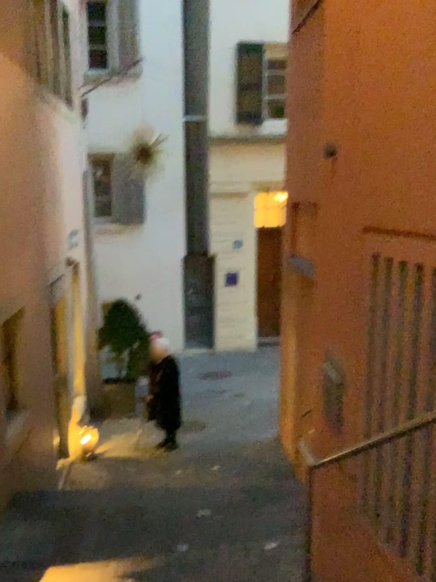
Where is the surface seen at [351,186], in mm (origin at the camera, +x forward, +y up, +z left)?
(3213, 451, -578)

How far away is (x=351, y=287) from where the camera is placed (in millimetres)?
3187

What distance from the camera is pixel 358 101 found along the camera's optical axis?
10.2 ft

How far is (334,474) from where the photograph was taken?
11.5 ft

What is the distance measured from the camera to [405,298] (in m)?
2.68

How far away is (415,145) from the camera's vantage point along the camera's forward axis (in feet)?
8.44

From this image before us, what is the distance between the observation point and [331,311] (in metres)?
3.57

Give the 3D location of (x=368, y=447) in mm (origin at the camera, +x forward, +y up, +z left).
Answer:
(3054, -660, -634)

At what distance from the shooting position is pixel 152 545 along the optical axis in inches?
183

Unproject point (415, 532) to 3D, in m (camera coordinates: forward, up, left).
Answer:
(2.59, -0.87, -0.71)

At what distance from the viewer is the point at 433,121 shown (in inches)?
96.3

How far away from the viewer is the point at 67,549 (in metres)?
4.58
